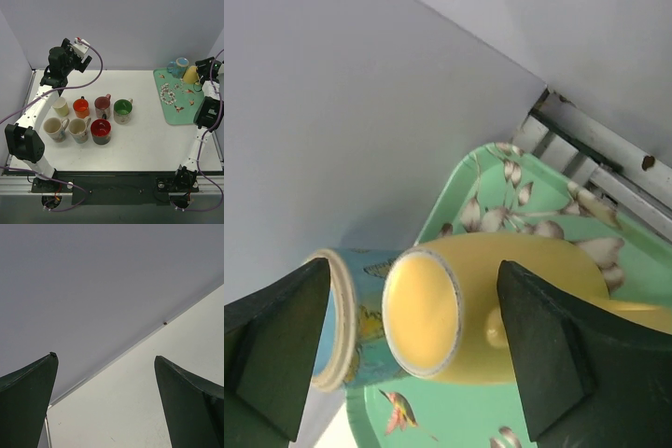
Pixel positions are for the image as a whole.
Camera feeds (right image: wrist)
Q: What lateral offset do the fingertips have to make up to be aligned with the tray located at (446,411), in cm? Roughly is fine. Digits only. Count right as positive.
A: 2
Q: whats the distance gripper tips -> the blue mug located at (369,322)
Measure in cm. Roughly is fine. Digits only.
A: 5
